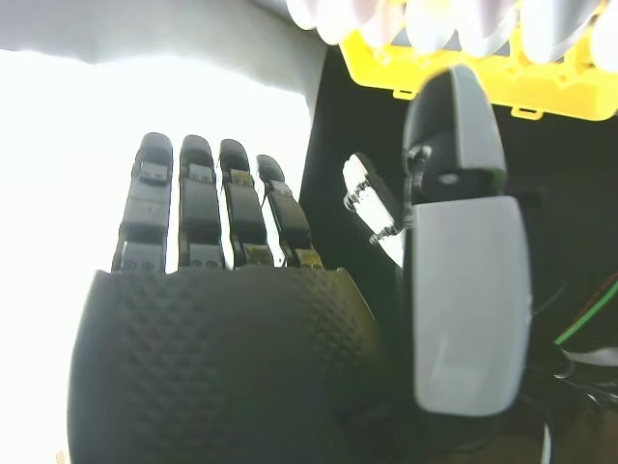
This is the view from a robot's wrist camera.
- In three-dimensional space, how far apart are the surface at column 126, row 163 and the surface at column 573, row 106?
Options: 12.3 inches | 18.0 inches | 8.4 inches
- 18.0 inches
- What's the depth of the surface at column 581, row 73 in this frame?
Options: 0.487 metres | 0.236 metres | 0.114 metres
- 0.236 metres
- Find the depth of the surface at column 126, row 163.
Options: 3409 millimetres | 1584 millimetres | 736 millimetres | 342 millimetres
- 342 millimetres
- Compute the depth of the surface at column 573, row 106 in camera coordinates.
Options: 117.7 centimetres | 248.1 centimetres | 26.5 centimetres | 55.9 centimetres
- 26.5 centimetres
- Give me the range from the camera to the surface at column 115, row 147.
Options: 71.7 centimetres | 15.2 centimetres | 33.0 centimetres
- 33.0 centimetres
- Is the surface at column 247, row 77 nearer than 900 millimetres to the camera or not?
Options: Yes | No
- Yes
